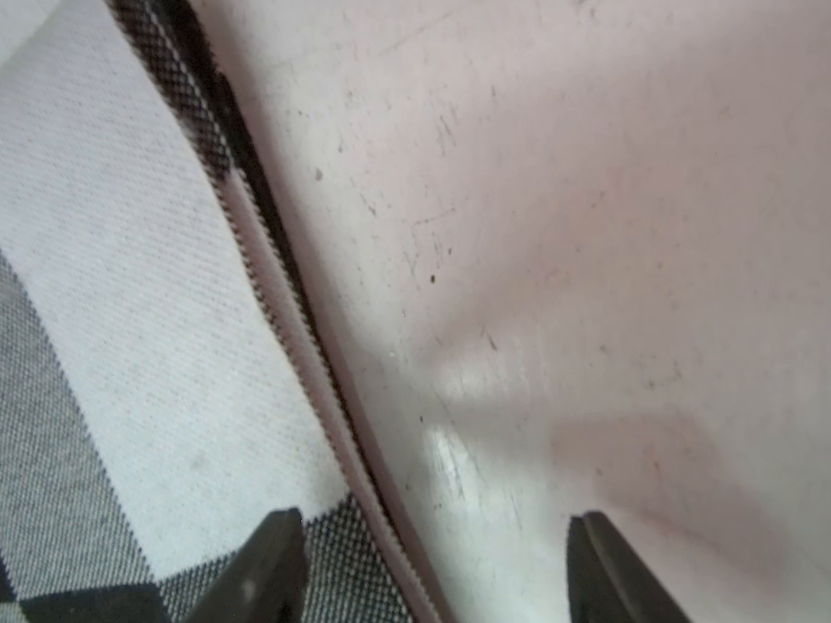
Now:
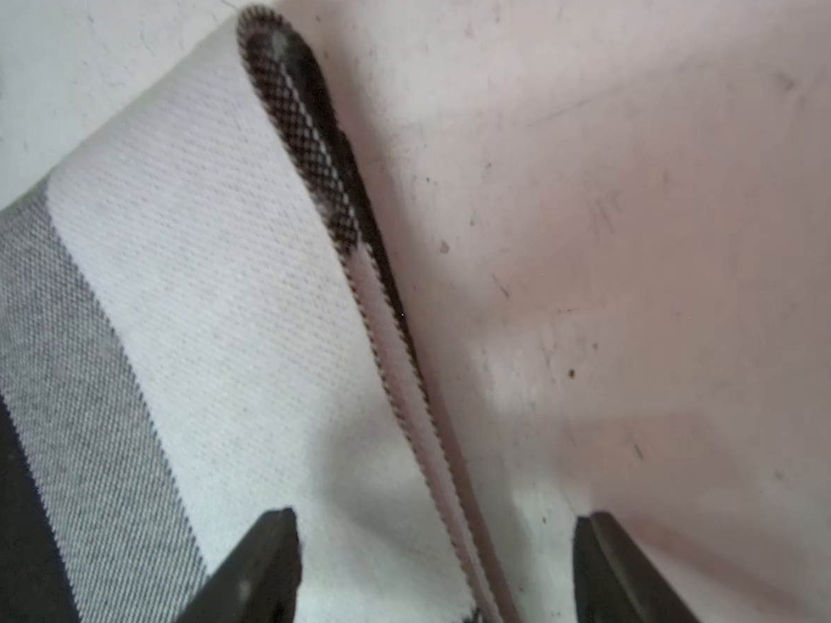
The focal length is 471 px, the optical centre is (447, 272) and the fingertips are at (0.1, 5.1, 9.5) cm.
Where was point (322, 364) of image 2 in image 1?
[203, 283]
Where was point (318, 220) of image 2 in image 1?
[187, 145]
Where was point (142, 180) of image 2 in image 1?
[26, 121]
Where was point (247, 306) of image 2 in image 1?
[134, 235]
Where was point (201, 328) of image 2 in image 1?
[94, 262]
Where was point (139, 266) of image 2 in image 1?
[32, 208]
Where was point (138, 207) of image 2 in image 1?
[25, 148]
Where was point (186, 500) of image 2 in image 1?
[94, 434]
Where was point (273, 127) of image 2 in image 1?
[138, 59]
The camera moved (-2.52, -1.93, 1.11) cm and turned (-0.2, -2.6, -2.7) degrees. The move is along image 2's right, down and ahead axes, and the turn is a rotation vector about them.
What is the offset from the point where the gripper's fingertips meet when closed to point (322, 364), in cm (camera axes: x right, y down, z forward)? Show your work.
Match in image 1: (203, 283)
Lens distortion: small
Without the rotation = (203, 283) rotated by (0.2, 2.6, 2.7) degrees = (229, 270)
Parallax in y = 270 - 364 = -94 px
Pixels from centre = 270 - 272 = -2 px
Depth = (focal length * move down - pixels from centre * move ahead) / parallax = (471 * (-1.93) - (-2) * 1.11) / (-94) = (-909.03 - (-2.22)) / (-94) = -906.81 / (-94) = 9.6 cm
Right of the camera = (x - centre x) * depth / focal length = (322 - 447) * 9.6 / 471 = -2.5 cm
Down from the camera = (y - centre y) * depth / focal length = (364 - 272) * 9.6 / 471 = 1.9 cm
From the fingertips = (right, down, depth) - fingertips = (-2.5, 1.9, 9.6) - (0.1, 5.1, 9.5) = (-2.6, -3.2, 0.1) cm
Is that point where the fingertips would close? no
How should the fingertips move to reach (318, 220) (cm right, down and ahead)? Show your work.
Match in image 1: (187, 145)
Lens distortion: small
Without the rotation = (187, 145) rotated by (0.2, 2.6, 2.7) degrees = (220, 135)
Parallax in x = 220 - 318 = -98 px
Pixels from centre = 220 - 447 = -227 px
Depth = (focal length * move right - pixels from centre * move ahead) / parallax = (471 * (-2.52) - (-227) * 1.11) / (-98) = (-1186.92 - (-251.97)) / (-98) = -934.95 / (-98) = 9.5 cm
Right of the camera = (x - centre x) * depth / focal length = (318 - 447) * 9.5 / 471 = -2.6 cm
Down from the camera = (y - centre y) * depth / focal length = (220 - 272) * 9.5 / 471 = -1.0 cm
From the fingertips = (right, down, depth) - fingertips = (-2.6, -1.0, 9.5) - (0.1, 5.1, 9.5) = (-2.7, -6.1, 0.0) cm
Is that point where the fingertips would close? no
